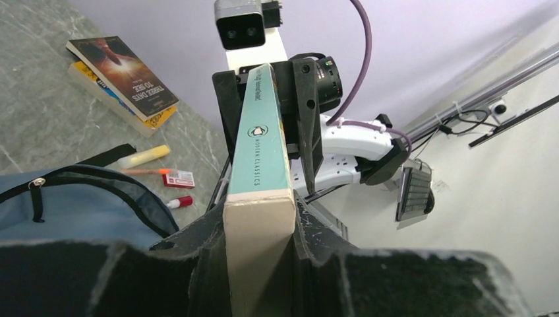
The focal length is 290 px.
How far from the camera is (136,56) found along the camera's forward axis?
0.705 meters

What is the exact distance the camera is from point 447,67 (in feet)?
2.320

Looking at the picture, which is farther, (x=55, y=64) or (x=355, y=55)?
(x=355, y=55)

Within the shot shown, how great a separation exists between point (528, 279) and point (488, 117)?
1.180 metres

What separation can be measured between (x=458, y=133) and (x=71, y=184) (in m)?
0.813

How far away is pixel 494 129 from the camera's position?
67.5 cm

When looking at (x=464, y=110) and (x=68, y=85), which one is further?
(x=464, y=110)

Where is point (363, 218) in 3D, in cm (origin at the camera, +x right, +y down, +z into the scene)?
(36.6, 25.2, 122.6)

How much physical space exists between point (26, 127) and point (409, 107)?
840mm

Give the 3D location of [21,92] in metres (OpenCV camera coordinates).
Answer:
(-0.440, -0.116, 0.481)

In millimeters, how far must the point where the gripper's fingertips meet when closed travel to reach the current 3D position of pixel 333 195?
1047

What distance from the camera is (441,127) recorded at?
72.5 cm

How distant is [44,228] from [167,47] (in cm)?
51.8

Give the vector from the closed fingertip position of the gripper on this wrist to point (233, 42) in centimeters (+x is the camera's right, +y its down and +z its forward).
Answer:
(-3.7, -12.9, 12.1)

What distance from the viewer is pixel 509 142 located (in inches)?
38.59

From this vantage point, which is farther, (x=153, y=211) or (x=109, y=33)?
(x=109, y=33)

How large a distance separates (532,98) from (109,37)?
1.074m

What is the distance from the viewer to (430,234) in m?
1.258

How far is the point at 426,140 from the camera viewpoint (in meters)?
0.801

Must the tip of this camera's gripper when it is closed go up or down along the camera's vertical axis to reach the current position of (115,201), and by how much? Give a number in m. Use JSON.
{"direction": "down", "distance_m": 0.046}

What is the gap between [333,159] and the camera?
584mm

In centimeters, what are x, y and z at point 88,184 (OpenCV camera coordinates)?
(-27.6, 3.5, 40.9)

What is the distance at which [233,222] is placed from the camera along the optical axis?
3.62 inches

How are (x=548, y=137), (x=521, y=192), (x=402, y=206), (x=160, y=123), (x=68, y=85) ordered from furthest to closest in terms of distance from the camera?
1. (x=521, y=192)
2. (x=548, y=137)
3. (x=402, y=206)
4. (x=160, y=123)
5. (x=68, y=85)

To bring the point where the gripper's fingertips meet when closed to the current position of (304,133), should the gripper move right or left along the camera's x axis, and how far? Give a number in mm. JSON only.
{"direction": "right", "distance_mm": 28}

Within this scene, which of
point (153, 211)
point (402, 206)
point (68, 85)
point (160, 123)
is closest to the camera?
point (153, 211)

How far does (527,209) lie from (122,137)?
57.03 inches
